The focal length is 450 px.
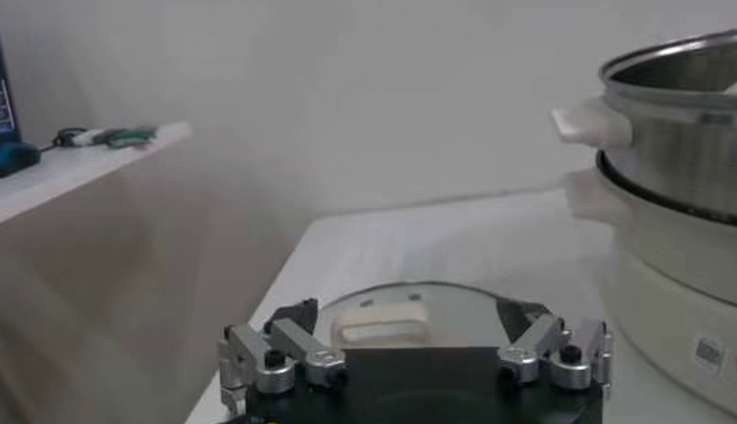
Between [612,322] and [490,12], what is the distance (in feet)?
1.422

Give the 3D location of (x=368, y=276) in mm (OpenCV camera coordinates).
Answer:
(1, 79, 553)

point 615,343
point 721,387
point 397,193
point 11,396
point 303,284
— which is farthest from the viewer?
point 11,396

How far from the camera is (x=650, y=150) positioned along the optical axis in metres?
0.274

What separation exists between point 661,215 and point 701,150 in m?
0.049

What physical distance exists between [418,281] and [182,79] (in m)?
0.494

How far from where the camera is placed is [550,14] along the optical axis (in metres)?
0.593

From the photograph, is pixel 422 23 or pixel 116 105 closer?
pixel 422 23

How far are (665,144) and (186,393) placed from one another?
1.004 m

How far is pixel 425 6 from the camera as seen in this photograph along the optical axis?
0.614 meters

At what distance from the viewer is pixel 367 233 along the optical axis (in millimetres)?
672

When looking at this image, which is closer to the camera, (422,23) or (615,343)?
(615,343)

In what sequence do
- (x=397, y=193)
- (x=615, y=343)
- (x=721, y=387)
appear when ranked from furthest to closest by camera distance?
(x=397, y=193) → (x=615, y=343) → (x=721, y=387)

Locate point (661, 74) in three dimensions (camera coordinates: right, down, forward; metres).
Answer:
(0.265, -0.124, 0.387)

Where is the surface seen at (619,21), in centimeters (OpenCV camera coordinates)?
(34.2, -25.9, 58.3)

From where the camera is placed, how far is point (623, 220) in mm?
309

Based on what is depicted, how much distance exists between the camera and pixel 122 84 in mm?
725

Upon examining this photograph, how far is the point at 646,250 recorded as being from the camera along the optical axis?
0.303 m

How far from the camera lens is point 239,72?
69.0 centimetres

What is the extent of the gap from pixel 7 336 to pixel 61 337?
12.7 cm

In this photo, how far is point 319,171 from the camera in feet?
2.404

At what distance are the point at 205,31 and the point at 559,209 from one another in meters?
0.583

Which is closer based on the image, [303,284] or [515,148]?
[303,284]
